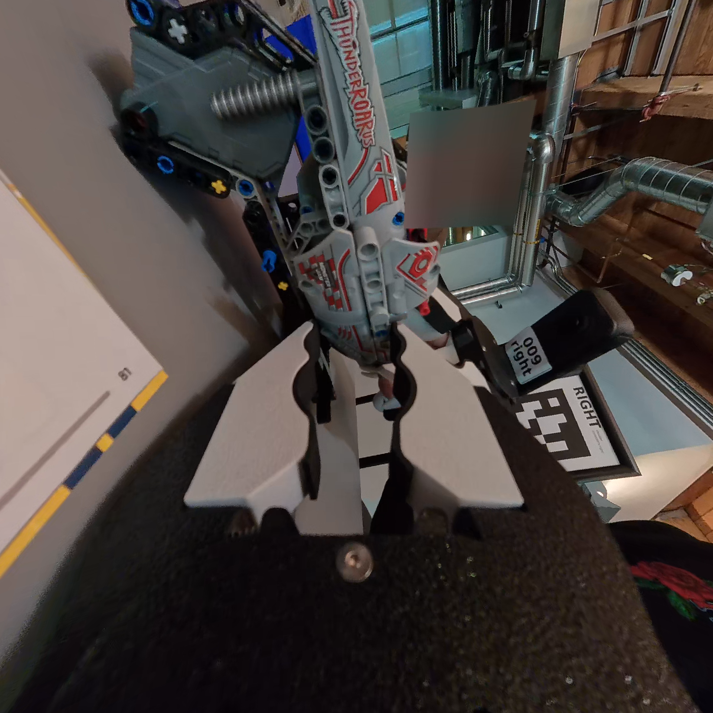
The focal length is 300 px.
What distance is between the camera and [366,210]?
0.342ft

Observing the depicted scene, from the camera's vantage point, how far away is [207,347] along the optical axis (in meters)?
0.113

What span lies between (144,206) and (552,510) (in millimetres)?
141

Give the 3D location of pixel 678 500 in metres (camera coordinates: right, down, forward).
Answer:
(3.450, 1.537, 3.204)

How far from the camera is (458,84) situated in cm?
484.4

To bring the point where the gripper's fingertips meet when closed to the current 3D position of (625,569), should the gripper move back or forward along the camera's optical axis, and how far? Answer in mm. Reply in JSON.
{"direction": "back", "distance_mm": 100}

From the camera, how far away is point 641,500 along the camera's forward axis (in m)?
2.769

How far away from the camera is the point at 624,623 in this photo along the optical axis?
4.7 cm

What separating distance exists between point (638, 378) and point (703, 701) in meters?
3.404

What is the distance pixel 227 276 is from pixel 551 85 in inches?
156.18

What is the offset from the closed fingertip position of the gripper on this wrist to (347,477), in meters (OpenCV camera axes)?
(-0.008, 0.120, 0.108)

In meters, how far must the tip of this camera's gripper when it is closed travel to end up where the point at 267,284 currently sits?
0.070

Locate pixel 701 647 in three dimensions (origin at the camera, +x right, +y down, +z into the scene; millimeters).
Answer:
(255, 215, 221)

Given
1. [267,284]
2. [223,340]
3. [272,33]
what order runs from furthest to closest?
[267,284]
[223,340]
[272,33]

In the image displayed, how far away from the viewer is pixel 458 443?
0.076m

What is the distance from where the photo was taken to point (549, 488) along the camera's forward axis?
6.6 centimetres

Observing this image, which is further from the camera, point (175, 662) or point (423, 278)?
point (423, 278)

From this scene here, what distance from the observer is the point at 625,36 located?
2762 mm

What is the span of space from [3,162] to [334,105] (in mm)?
80

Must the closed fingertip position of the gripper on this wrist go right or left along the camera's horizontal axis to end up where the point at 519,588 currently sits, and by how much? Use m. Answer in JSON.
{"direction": "right", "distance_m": 0.026}

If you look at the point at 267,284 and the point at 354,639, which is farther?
the point at 267,284

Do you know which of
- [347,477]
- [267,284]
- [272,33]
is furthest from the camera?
[347,477]

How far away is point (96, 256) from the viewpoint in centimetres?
7.7

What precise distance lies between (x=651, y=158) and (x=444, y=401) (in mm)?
3135

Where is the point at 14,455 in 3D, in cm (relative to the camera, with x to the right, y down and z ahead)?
(-6.0, 1.7, 5.2)

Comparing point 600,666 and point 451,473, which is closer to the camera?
point 600,666

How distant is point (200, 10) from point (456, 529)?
0.148 metres
